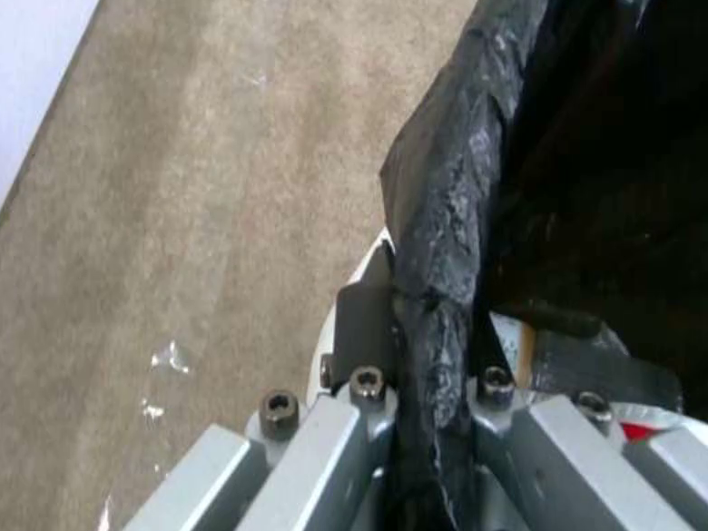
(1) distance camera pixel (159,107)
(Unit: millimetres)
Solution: It's roughly 588 millimetres from the lens.
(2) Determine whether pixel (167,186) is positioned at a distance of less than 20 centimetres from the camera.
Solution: nope
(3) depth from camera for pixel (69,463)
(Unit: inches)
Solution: The depth is 16.5 inches.
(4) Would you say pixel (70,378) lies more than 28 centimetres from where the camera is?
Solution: yep
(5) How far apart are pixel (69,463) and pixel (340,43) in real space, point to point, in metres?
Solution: Around 0.550 metres.
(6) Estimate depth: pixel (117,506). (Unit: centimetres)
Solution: Approximately 41.5 centimetres.
